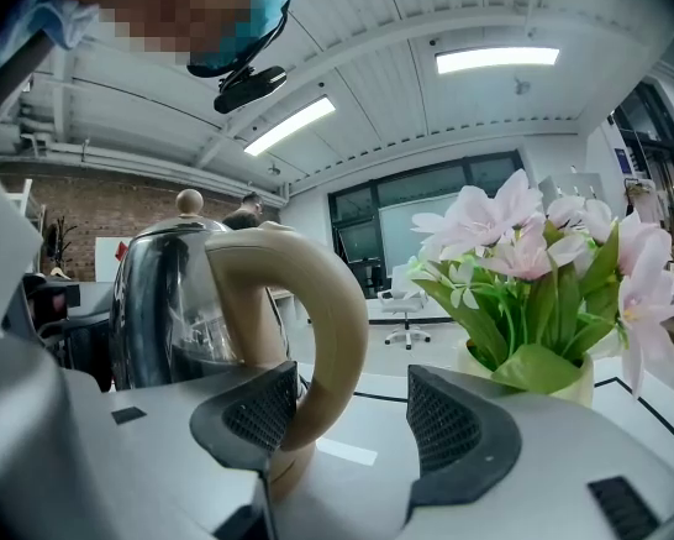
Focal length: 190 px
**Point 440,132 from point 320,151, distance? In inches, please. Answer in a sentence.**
A string stretched from point 440,132 to point 320,151 would measure 76.1 in.

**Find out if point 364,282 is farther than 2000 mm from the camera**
Yes.

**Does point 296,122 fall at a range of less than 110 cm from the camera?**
No.

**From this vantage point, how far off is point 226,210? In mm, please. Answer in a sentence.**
Point 226,210 sits 2898 mm from the camera.

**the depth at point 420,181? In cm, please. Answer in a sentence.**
Measured from the camera, point 420,181 is 293.1 cm away.

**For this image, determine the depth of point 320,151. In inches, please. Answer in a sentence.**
The distance between the lens and point 320,151 is 107.8 in.

